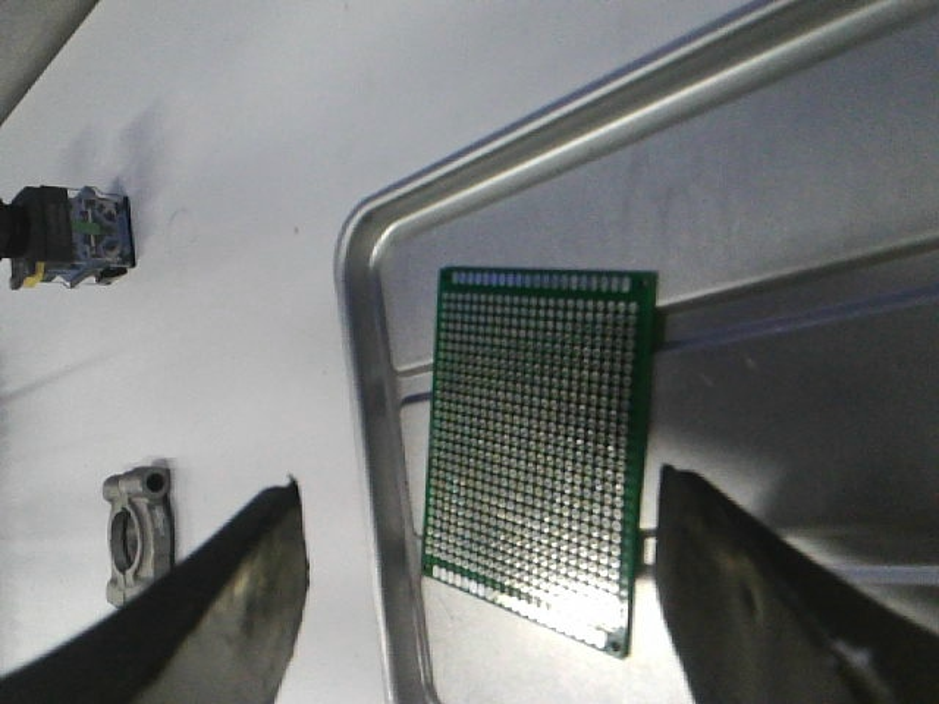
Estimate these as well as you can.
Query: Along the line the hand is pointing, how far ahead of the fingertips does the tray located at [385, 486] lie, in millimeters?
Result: Close to 69 millimeters.
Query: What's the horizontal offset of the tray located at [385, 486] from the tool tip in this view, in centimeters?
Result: Best guess: 2.5 centimeters left.
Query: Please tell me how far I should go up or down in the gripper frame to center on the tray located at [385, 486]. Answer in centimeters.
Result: Move 3.5 centimeters down.
